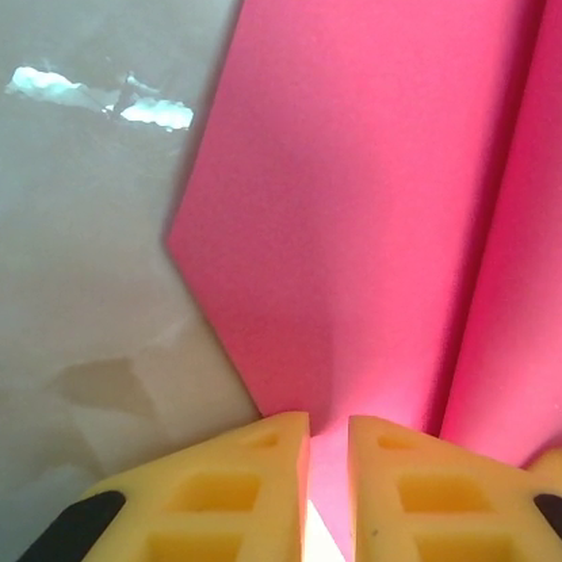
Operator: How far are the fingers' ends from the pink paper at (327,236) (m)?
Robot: 0.038
